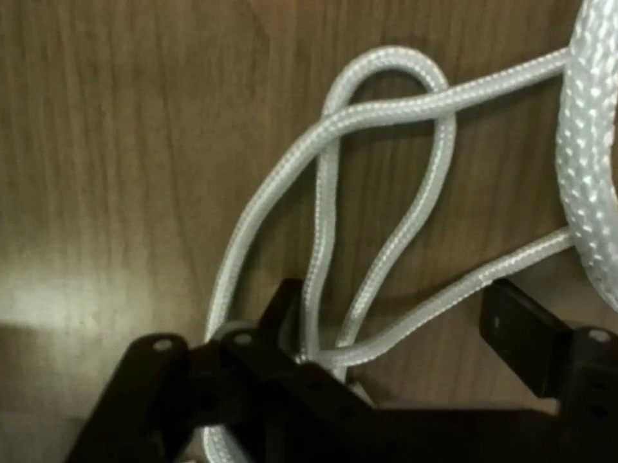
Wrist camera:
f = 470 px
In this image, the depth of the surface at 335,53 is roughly 13.4cm.
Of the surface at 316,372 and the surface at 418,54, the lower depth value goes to the surface at 316,372.
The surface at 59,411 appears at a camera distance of 17.4cm.
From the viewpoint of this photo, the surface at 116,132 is 13.9cm away.
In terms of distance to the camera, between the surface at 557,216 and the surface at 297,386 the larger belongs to the surface at 557,216.
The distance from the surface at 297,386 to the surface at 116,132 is 9.3cm.
